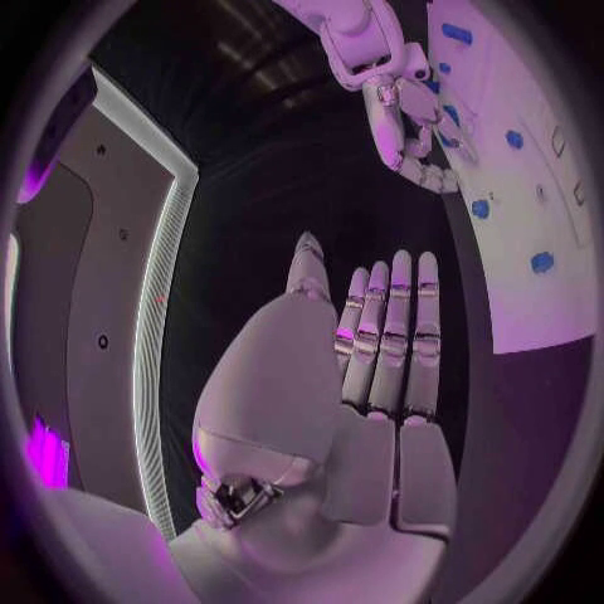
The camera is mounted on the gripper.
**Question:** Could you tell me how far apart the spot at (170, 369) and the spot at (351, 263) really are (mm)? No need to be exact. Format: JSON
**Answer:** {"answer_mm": 1168}

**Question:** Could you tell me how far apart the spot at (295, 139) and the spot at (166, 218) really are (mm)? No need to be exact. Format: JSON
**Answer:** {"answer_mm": 1209}

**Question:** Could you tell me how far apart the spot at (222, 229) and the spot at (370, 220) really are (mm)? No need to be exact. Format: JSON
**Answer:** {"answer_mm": 836}

